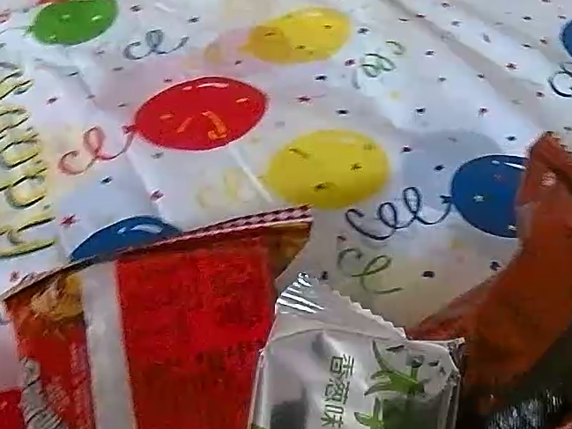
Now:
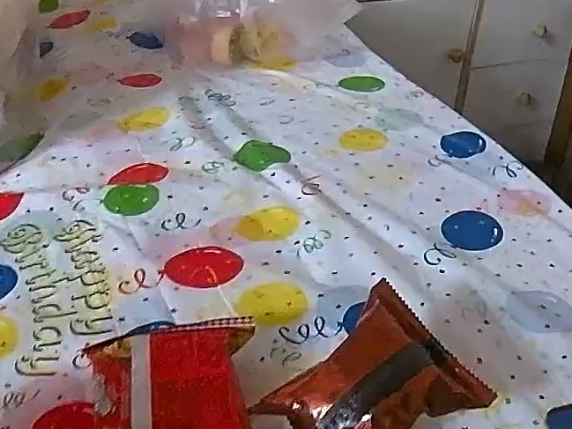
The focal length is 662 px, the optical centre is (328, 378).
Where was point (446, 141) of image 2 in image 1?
out of view
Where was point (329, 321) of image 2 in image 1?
[427, 196]
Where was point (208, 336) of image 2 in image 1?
[228, 256]
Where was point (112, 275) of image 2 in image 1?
[49, 144]
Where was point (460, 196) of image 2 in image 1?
out of view
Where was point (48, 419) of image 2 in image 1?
out of view
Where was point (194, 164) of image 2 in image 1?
out of view
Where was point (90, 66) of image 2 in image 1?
out of view
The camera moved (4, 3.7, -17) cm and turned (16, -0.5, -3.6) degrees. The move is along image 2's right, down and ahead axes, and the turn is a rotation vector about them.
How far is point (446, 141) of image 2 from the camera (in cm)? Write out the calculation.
Match in image 1: out of view, so can't triangulate
Depth ≈ 56.3 cm
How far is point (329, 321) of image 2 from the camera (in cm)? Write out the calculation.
Match in image 1: (427, 196)
Lens distortion: too large to triangulate
Depth ≈ 41.1 cm
